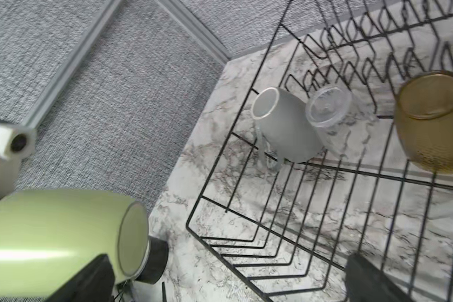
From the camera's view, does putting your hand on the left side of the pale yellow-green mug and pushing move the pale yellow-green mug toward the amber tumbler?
yes

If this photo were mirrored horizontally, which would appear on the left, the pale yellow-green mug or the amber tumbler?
the amber tumbler

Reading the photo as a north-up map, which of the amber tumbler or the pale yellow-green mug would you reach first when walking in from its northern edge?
the amber tumbler

